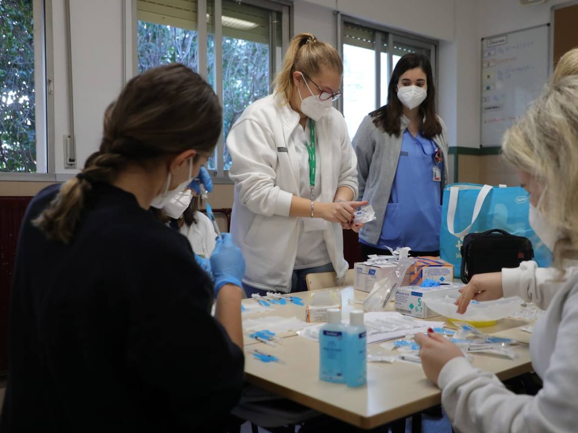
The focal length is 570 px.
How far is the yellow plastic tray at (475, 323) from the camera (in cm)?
175.0
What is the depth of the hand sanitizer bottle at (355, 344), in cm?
120.7
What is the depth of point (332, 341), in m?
1.231
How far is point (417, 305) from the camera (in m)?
1.868
